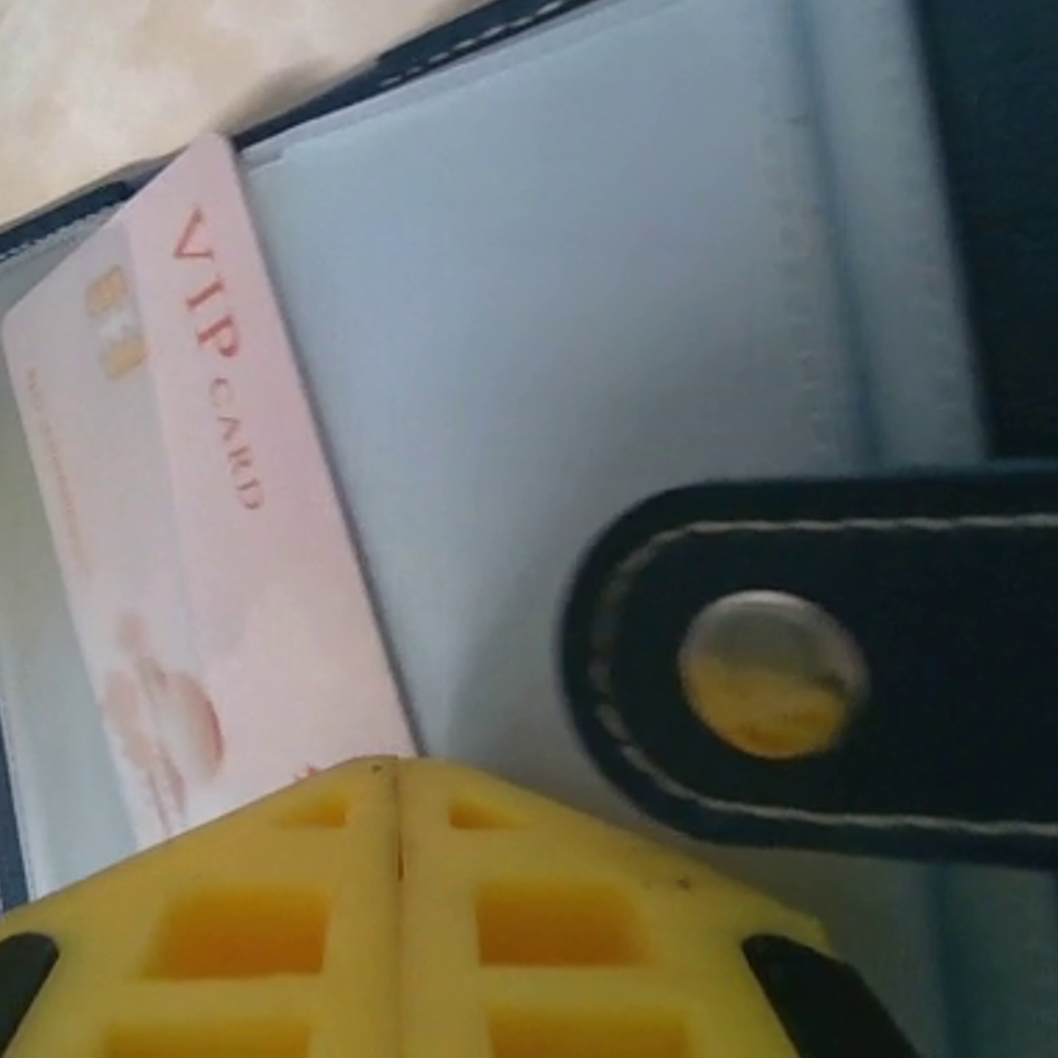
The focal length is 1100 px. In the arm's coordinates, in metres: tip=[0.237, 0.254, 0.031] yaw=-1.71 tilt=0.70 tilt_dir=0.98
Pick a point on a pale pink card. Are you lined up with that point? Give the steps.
Pale pink card: pixel (207, 505)
Spot straight below the gripper: (487, 757)
Gap right in the picture ≈ -0.037 m
Gap up in the picture ≈ 0.019 m
Picture right, in the arm's axes = (cos(yaw), sin(yaw)) = (cos(-1.71), sin(-1.71)) = (-0.139, -0.990)
Picture up, in the arm's axes = (-sin(yaw), cos(yaw)) = (0.990, -0.139)
Move = gap right × picture right + gap up × picture up = -0.037 × (-0.139, -0.990) + 0.019 × (0.990, -0.139) = (0.024, 0.034) m
Target = tip + move = (0.237, 0.254) + (0.024, 0.034) = (0.261, 0.288) m
Length of the move = √(0.024² + 0.034²) = 0.042 m
Lined up (within 0.02 m)? 0.042 ≥ 0.02, so no
